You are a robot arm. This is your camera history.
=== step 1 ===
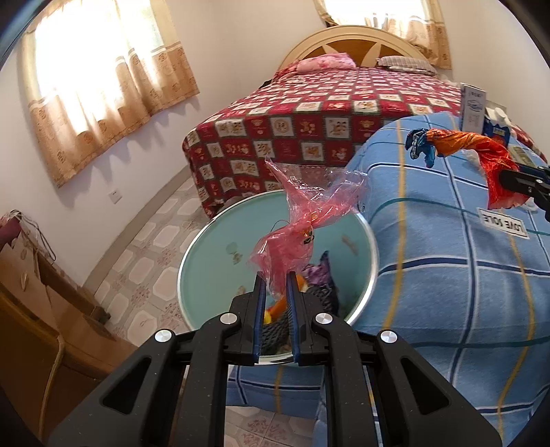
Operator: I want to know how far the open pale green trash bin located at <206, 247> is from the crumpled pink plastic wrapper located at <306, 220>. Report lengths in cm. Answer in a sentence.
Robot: A straight line from the open pale green trash bin located at <206, 247> to the crumpled pink plastic wrapper located at <306, 220> would be 17.3cm long.
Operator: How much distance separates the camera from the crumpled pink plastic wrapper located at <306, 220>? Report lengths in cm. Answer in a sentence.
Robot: The distance from the camera to the crumpled pink plastic wrapper located at <306, 220> is 14.7cm.
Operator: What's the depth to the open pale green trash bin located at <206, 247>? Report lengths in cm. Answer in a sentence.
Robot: Along the camera's viewing axis, the open pale green trash bin located at <206, 247> is 27.3cm out.
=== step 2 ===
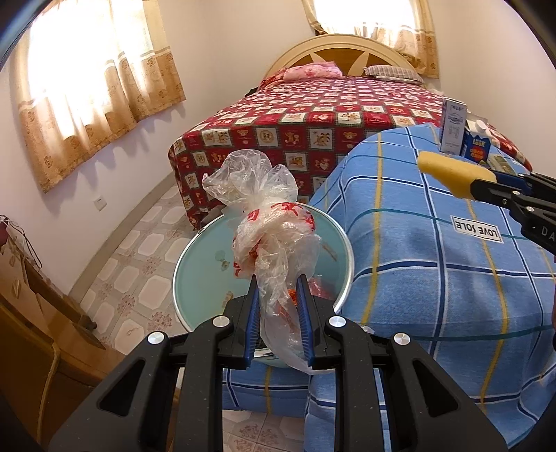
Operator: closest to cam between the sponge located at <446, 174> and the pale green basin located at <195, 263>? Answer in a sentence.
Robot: The nearer to the camera, of the sponge located at <446, 174> and the pale green basin located at <195, 263>, is the sponge.
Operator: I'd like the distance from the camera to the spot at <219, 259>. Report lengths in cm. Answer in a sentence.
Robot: From the viewpoint of this photo, the spot at <219, 259> is 33.2cm away.
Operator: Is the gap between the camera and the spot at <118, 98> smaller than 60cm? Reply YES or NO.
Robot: NO
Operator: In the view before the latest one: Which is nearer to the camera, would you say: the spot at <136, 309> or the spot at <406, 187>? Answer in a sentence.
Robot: Of the spot at <136, 309> and the spot at <406, 187>, the one in front from the camera's view is the spot at <406, 187>.
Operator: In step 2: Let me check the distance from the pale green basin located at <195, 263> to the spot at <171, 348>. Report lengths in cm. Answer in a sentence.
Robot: A string stretched from the pale green basin located at <195, 263> to the spot at <171, 348> would measure 23.6cm.
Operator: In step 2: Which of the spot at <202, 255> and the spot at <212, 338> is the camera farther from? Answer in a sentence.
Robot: Of the spot at <202, 255> and the spot at <212, 338>, the one sitting further away is the spot at <202, 255>.
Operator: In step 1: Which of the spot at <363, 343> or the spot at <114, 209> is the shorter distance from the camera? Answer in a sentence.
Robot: Between the spot at <363, 343> and the spot at <114, 209>, the one more in the foreground is the spot at <363, 343>.
